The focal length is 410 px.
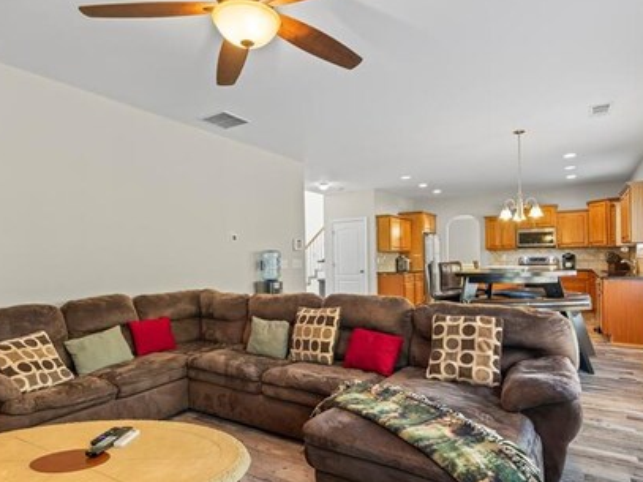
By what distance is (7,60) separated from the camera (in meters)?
3.19

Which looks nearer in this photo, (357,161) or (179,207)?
(179,207)

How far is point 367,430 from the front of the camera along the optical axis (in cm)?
183

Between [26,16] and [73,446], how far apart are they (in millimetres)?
2528

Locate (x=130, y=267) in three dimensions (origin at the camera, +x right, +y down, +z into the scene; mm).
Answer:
(-1876, 270, 4068)

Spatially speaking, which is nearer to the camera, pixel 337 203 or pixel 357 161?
pixel 357 161

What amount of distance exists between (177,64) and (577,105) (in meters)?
3.70

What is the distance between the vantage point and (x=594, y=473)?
230cm

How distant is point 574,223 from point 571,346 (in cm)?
682

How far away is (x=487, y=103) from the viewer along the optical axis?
3.91 metres

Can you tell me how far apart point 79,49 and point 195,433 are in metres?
2.79

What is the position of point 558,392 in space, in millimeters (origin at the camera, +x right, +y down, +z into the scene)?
(1158, 741, 1930)

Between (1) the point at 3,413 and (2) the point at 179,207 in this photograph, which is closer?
(1) the point at 3,413

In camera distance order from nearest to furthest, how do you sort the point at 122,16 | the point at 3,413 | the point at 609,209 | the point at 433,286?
the point at 122,16
the point at 3,413
the point at 433,286
the point at 609,209

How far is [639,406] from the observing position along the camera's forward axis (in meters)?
3.22

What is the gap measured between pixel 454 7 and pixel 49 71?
312 centimetres

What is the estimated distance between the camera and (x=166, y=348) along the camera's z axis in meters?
3.77

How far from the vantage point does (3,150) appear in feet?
10.7

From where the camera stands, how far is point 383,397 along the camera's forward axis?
6.95 ft

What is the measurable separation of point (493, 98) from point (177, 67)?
2791 millimetres

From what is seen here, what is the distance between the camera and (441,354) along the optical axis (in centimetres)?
263

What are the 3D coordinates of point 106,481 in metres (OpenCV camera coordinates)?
(-0.74, 0.83, 1.40)

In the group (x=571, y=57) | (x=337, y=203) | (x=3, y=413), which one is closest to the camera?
(x=3, y=413)
